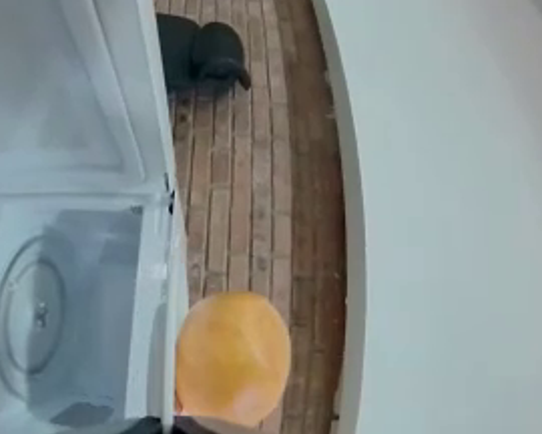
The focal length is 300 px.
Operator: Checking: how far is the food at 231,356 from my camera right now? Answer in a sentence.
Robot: Seen from the camera, the food at 231,356 lies at a depth of 126 millimeters.
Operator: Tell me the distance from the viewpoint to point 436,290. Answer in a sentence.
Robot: The camera sees point 436,290 at a depth of 761 millimeters.
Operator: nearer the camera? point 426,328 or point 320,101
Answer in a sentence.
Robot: Measured from the camera, the closer of point 426,328 and point 320,101 is point 426,328.
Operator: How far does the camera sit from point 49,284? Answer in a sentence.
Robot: The range from the camera to point 49,284 is 311 millimeters.
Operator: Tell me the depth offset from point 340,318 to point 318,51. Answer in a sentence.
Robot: Behind point 340,318, at a greater camera distance, sits point 318,51, by 290 millimeters.
